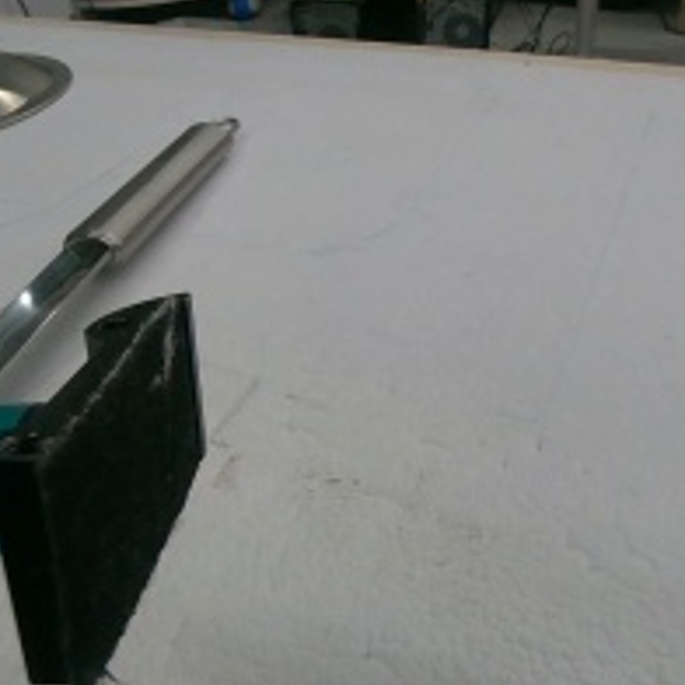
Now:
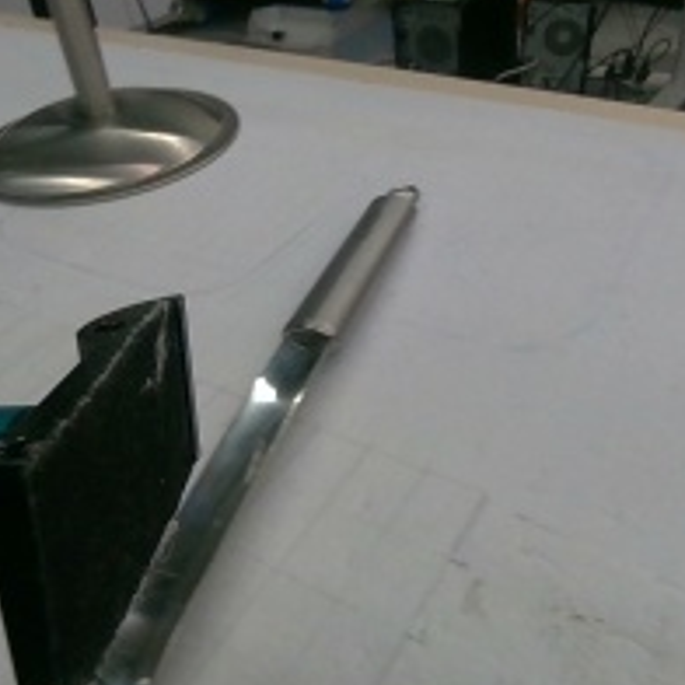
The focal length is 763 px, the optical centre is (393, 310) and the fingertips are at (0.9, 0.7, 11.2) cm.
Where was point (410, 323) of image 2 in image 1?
[210, 236]
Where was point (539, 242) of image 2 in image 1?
[356, 162]
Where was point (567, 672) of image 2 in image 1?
[314, 531]
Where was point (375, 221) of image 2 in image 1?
[184, 147]
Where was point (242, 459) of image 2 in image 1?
out of view
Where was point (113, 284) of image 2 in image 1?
out of view
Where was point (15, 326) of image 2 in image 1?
out of view
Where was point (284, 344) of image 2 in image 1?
[62, 254]
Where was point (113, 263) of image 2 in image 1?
out of view
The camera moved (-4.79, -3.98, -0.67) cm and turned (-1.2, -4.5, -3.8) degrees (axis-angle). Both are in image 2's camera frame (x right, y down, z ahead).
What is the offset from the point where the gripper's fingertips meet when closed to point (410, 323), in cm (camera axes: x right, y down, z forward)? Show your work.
Same point in image 1: (210, 236)
Lens distortion: small
Without the rotation = (210, 236) rotated by (1.2, 4.5, 3.8) degrees = (278, 211)
Parallax in x = 278 - 410 = -132 px
Pixels from centre = 278 - 393 = -115 px
Depth = (focal length * move right - pixels from centre * move ahead) / parallax = (763 * (-4.79) - (-115) * (-0.67)) / (-132) = (-3654.77 - 77.05) / (-132) = -3731.82 / (-132) = 28.3 cm
Right of the camera = (x - centre x) * depth / focal length = (410 - 393) * 28.3 / 763 = 0.6 cm
Down from the camera = (y - centre y) * depth / focal length = (323 - 310) * 28.3 / 763 = 0.5 cm
From the fingertips = (right, down, depth) - fingertips = (0.6, 0.5, 28.3) - (0.9, 0.7, 11.2) = (-0.3, -0.2, 17.1) cm
If I closed now, would that point be between the fingertips? no
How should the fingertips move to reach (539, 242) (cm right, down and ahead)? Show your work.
Same point in image 1: (356, 162)
Lens distortion: small
Without the rotation = (356, 162) rotated by (1.2, 4.5, 3.8) degrees = (426, 145)
Parallax in x = 426 - 539 = -113 px
Pixels from centre = 426 - 393 = 33 px
Depth = (focal length * move right - pixels from centre * move ahead) / parallax = (763 * (-4.79) - 33 * (-0.67)) / (-113) = (-3654.77 - (-22.11)) / (-113) = -3632.66 / (-113) = 32.1 cm
Right of the camera = (x - centre x) * depth / focal length = (539 - 393) * 32.1 / 763 = 6.1 cm
Down from the camera = (y - centre y) * depth / focal length = (242 - 310) * 32.1 / 763 = -2.9 cm
From the fingertips = (right, down, depth) - fingertips = (6.1, -2.9, 32.1) - (0.9, 0.7, 11.2) = (5.2, -3.6, 20.9) cm
If I closed now, would that point be between the fingertips? no
